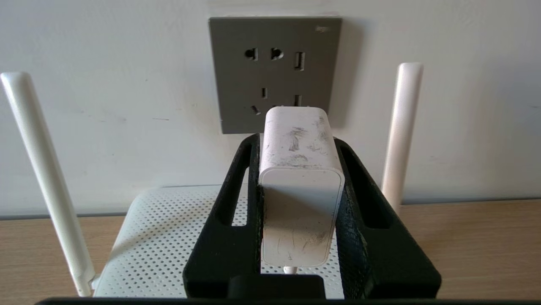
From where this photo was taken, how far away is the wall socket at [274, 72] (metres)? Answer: 0.200m
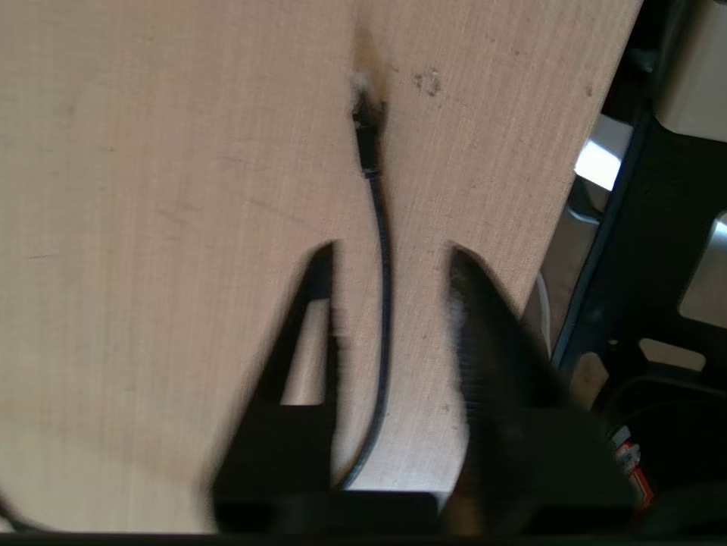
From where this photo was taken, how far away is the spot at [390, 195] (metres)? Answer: 0.221m
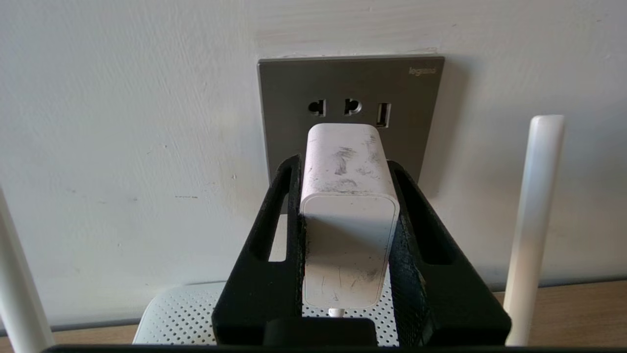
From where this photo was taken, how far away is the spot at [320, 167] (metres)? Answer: 0.101m
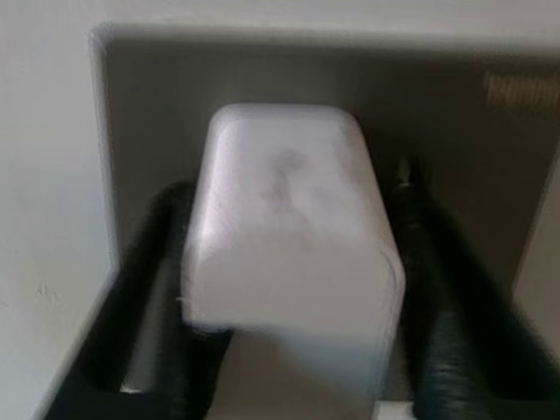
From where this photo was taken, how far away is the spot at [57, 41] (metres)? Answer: 0.121m
